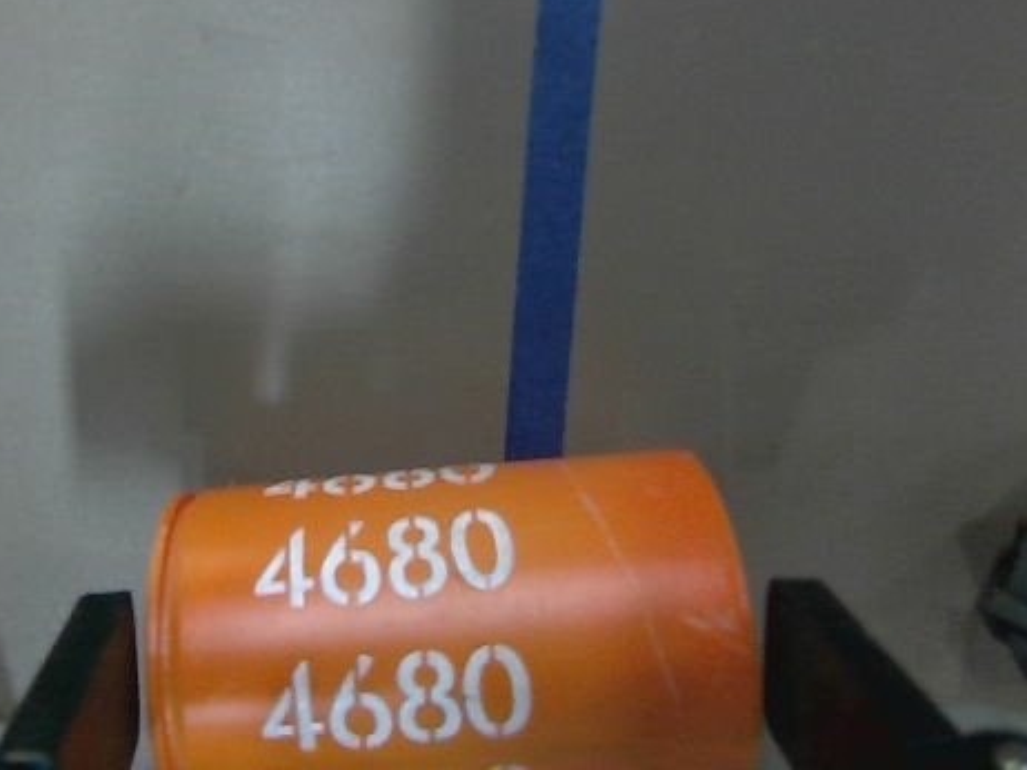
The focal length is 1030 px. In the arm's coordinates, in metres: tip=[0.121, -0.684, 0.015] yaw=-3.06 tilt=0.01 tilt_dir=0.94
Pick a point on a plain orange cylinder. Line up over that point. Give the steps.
Plain orange cylinder: at (530, 615)
Where the gripper would land: (441, 610)
Gap right in the picture ≈ 0.010 m
Gap up in the picture ≈ 0.014 m
Picture right, in the arm's axes = (cos(yaw), sin(yaw)) = (cos(-3.06), sin(-3.06)) = (-0.997, -0.082)
Picture up, in the arm's axes = (-sin(yaw), cos(yaw)) = (0.082, -0.997)
Move = gap right × picture right + gap up × picture up = 0.010 × (-0.997, -0.082) + 0.014 × (0.082, -0.997) = (-0.009, -0.015) m
Goal = tip + move = (0.121, -0.684) + (-0.009, -0.015) = (0.112, -0.699) m
Length of the move = √((-0.009)² + (-0.015)²) = 0.017 m
Lined up before the move (within 0.02 m)? 0.017 < 0.02, so yes
